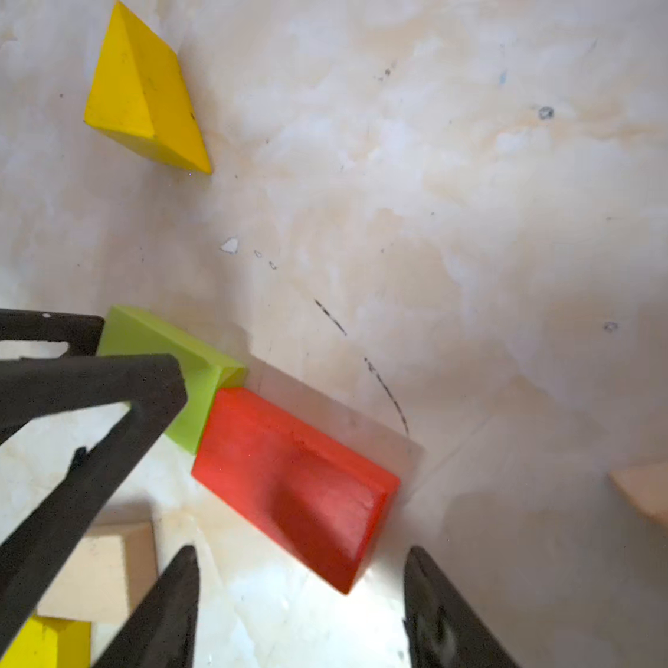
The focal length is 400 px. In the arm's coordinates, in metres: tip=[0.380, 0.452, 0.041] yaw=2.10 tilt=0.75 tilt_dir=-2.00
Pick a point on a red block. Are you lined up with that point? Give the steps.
Red block: pixel (277, 471)
Where the gripper would land if lowered vertically: (313, 560)
Gap right in the image: about -0.011 m
Gap up in the image: about 0.020 m
Image right, in the arm's axes = (cos(yaw), sin(yaw)) = (cos(2.10), sin(2.10)) = (-0.505, 0.863)
Image up, in the arm's axes = (-sin(yaw), cos(yaw)) = (-0.863, -0.505)
Move = gap right * image right + gap up * image up = -0.011 * (-0.505, 0.863) + 0.020 * (-0.863, -0.505) = (-0.012, -0.020) m
Goal = tip + move = (0.380, 0.452) + (-0.012, -0.020) = (0.368, 0.432) m
Length of the move = sqrt((-0.012)^2 + (-0.020)^2) = 0.023 m
Lined up (within 0.02 m)? 0.023 >= 0.02, so no
